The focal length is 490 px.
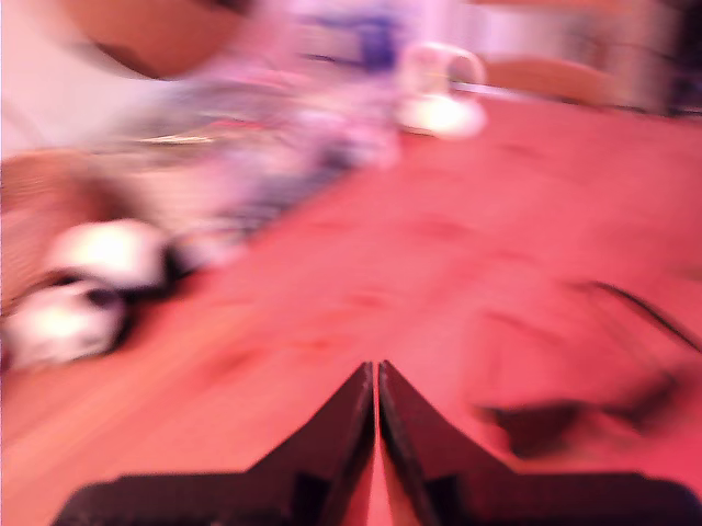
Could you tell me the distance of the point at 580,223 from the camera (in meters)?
0.500

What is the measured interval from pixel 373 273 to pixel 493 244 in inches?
4.82

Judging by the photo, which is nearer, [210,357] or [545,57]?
[210,357]

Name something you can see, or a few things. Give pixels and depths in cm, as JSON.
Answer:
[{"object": "sunglasses", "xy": [592, 411], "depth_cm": 32.6}]

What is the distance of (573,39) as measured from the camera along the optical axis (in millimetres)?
712

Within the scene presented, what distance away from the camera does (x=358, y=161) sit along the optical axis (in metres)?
0.667

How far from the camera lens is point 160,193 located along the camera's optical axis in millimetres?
499

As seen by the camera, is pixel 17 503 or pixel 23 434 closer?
pixel 17 503

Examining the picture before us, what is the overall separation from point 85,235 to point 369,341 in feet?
0.970

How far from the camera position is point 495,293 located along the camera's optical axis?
1.425 ft

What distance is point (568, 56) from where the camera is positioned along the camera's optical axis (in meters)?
0.725

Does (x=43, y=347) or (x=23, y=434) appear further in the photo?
(x=43, y=347)

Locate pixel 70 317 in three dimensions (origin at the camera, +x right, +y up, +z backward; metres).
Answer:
(-0.252, -0.042, -0.437)

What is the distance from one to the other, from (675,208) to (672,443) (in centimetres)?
28.3

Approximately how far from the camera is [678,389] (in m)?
0.329

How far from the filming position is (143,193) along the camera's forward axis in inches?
19.87

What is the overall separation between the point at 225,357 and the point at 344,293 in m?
0.122

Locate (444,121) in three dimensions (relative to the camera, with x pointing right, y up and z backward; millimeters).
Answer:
(124, 213, -713)
